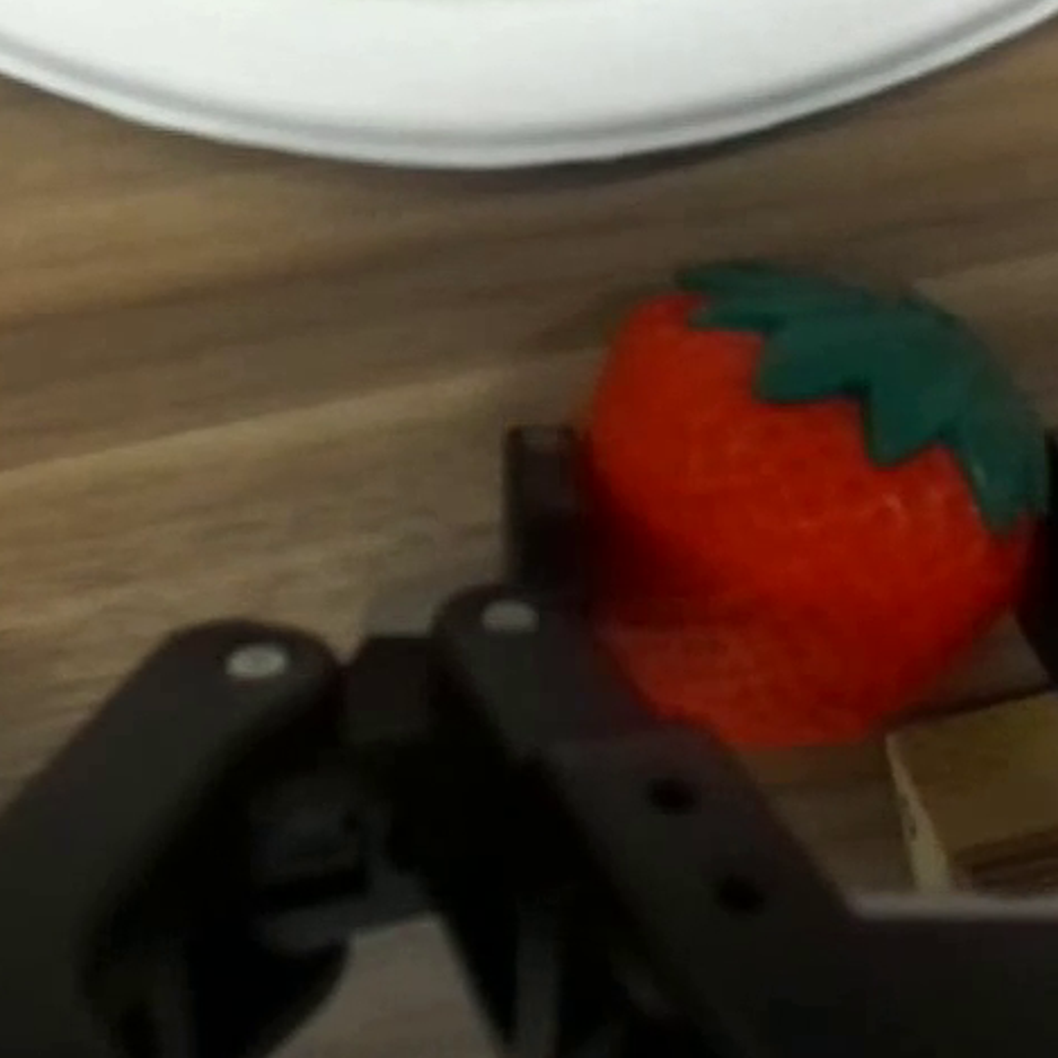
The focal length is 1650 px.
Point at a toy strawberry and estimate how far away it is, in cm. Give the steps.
Pixel: (804, 535)
Opposite edges: (586, 470), (1027, 564)
Size in pixels = sqrt((1027 - 586)**2 + (564 - 470)**2) = 451 px
Actual size ~ 4.1 cm
Distance = focal length * actual size / size in pixels = 1650 * 4.1 / 451 = 15.0 cm
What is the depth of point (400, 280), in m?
0.18
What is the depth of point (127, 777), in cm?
10.4
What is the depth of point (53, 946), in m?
0.09
